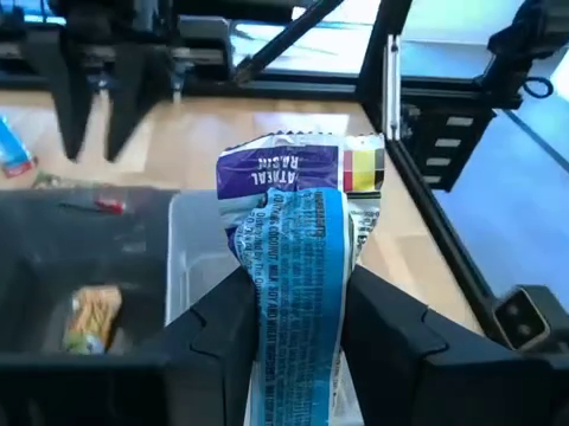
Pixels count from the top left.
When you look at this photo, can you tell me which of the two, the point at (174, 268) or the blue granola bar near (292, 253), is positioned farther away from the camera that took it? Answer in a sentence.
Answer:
It would be the point at (174, 268).
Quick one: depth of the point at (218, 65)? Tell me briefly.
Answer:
Looks like 28.1 cm.
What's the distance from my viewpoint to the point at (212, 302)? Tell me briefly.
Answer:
7.9 cm.
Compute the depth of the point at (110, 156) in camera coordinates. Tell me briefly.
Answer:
About 29.0 cm.
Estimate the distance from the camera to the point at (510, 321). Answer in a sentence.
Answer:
It's about 34.5 cm away.
